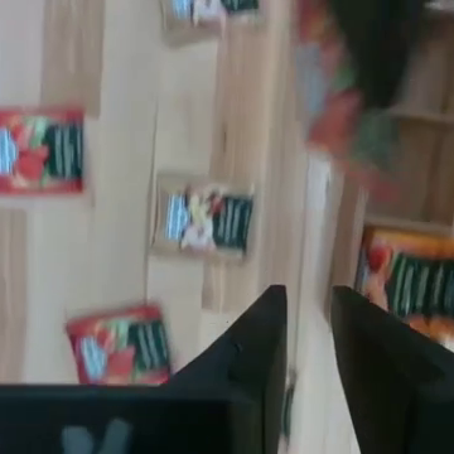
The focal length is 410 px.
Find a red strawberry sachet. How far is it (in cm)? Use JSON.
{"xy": [119, 338], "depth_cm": 32.4}
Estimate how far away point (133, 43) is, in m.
0.314
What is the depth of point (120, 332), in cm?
32.4
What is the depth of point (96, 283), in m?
0.324
